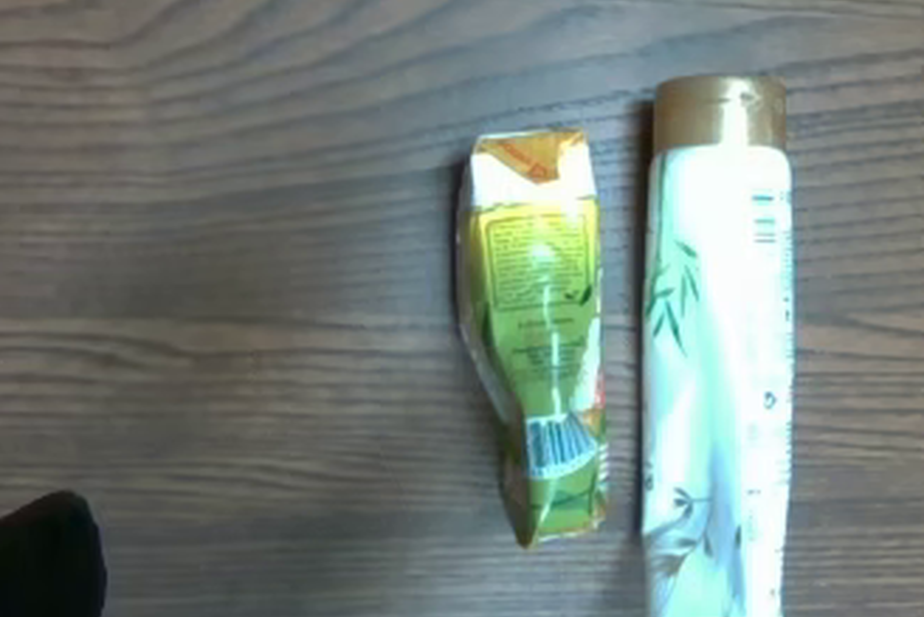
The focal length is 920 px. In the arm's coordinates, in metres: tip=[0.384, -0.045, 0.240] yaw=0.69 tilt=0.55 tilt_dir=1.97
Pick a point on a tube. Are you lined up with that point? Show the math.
Tube: pixel (719, 176)
Going straight down, the gripper lands at: (449, 362)
Error right in the picture: about 0.088 m
Error up in the picture: about 0.065 m
Picture right, in the arm's axes = (cos(yaw), sin(yaw)) = (cos(0.69), sin(0.69)) = (0.771, 0.637)
Picture up, in the arm's axes = (-sin(yaw), cos(yaw)) = (-0.637, 0.771)
Move = error right * picture right + error up * picture up = 0.088 * (0.771, 0.637) + 0.065 * (-0.637, 0.771) = (0.026, 0.106) m
Goal = tip + move = (0.384, -0.045) + (0.026, 0.106) = (0.410, 0.061) m
Distance to move = sqrt(0.026^2 + 0.106^2) = 0.109 m
Lined up (within 0.02 m)? 0.109 >= 0.02, so no
